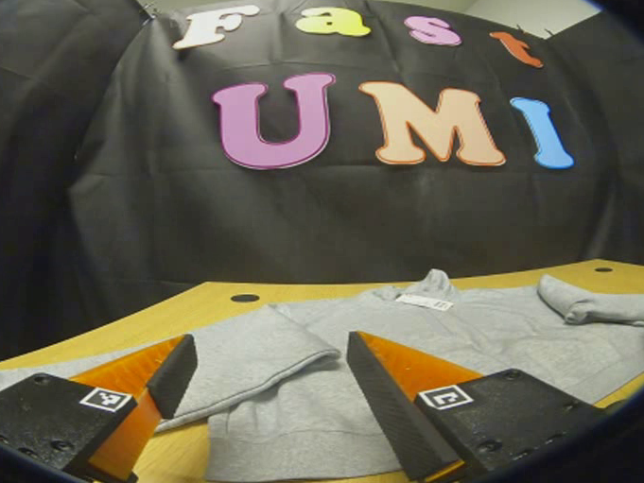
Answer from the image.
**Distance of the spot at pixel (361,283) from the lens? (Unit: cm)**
72.4 cm from the camera.

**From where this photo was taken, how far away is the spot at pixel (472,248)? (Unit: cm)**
Maybe 66.0 cm.

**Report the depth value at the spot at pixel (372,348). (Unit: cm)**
Roughly 12.8 cm.

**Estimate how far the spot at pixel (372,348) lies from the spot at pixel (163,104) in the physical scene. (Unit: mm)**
roughly 846 mm

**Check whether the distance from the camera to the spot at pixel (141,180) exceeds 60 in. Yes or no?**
No

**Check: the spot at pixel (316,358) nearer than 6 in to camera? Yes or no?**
No

